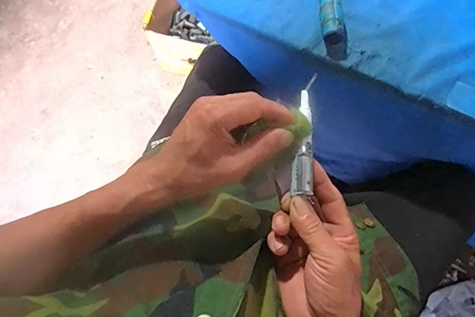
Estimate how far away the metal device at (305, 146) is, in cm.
34.6
